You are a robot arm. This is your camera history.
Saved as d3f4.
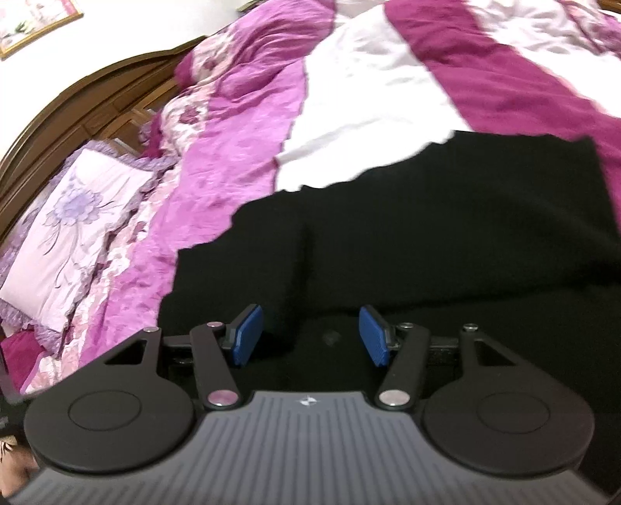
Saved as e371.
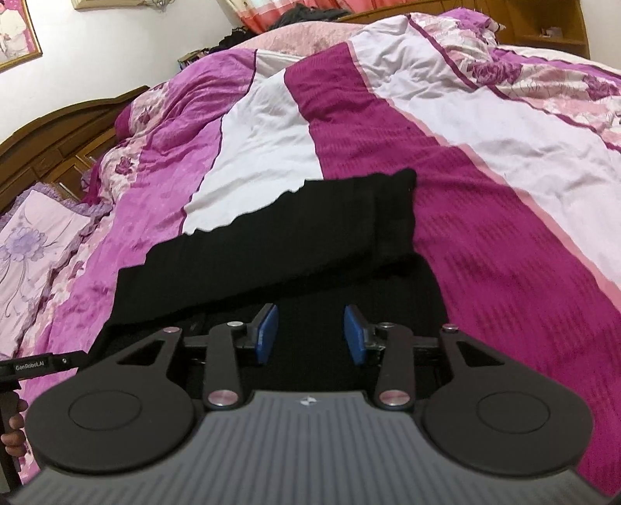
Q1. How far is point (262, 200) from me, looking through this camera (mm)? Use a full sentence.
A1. As far as I can tell, point (262, 200) is 466 mm from the camera.

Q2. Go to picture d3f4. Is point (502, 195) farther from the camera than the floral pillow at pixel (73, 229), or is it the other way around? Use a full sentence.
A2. Checking point (502, 195) against the floral pillow at pixel (73, 229), the farther from the camera turns out to be the floral pillow at pixel (73, 229).

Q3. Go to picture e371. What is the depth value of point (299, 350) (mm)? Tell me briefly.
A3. The depth at point (299, 350) is 219 mm.

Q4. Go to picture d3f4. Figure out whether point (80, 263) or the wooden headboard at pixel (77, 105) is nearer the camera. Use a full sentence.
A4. Measured from the camera, the closer of the wooden headboard at pixel (77, 105) and point (80, 263) is point (80, 263).

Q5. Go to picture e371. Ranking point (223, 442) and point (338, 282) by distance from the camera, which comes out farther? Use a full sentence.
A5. Between point (223, 442) and point (338, 282), the one lying at greater depth is point (338, 282).

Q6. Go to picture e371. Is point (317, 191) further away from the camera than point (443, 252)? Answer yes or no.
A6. Yes.

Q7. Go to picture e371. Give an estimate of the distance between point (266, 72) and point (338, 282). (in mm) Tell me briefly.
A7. The estimated distance from point (338, 282) to point (266, 72) is 972 mm.

